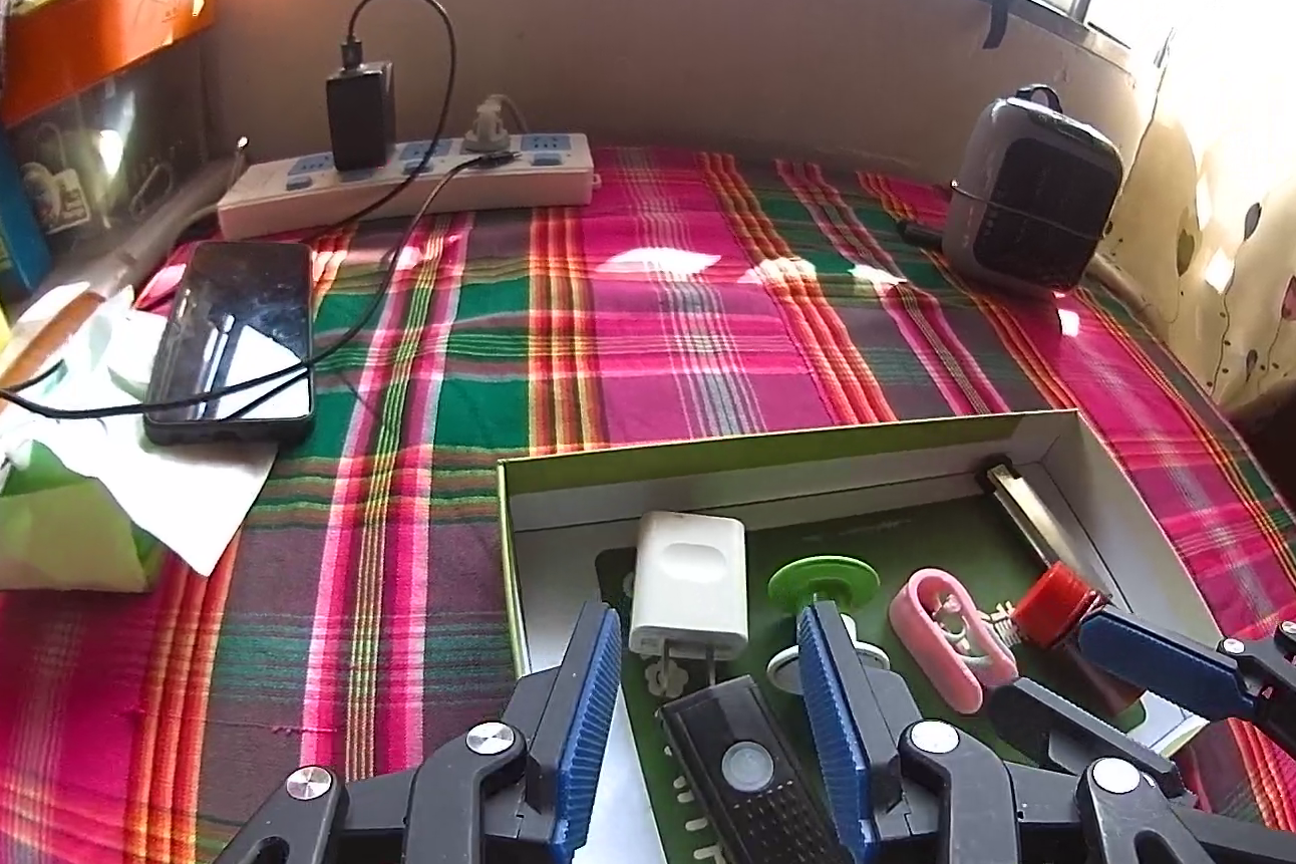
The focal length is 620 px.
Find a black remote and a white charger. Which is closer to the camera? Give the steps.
Black remote: pixel (761, 802), depth ≈ 13.2 cm
White charger: pixel (690, 586), depth ≈ 17.4 cm
Comparison: 13.2 < 17.4
Closer to the camera: black remote
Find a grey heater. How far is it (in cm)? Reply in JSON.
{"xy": [1032, 205], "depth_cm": 34.3}
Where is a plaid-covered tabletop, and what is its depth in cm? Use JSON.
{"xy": [666, 340], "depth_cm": 28.4}
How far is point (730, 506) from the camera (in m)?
0.216
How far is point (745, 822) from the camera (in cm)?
12.9
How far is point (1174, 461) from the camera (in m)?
0.303
